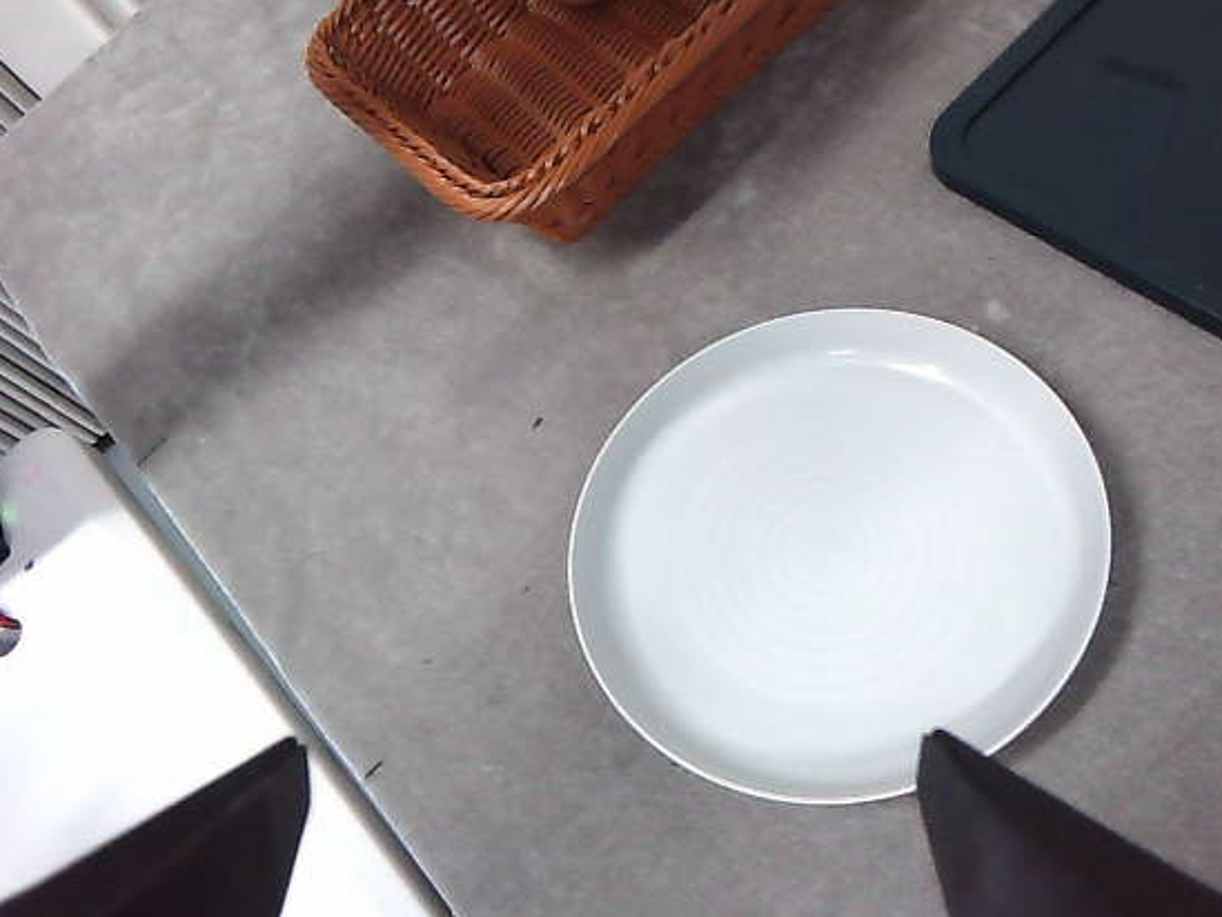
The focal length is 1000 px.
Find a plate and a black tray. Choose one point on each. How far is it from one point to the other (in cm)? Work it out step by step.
Plate: at (842, 548), depth ≈ 36.2 cm
Black tray: at (1138, 127), depth ≈ 38.7 cm
Offset in the image plane ≈ 20.0 cm
Depth offset = 38.7 − 36.2 = 2.5 cm
Total distance = √(offset in the image plane² + depth offset²) = √(20.0² + 2.5²) = 20.2 cm
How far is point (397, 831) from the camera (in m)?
0.383
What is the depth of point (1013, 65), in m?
0.415
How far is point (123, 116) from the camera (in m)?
0.642
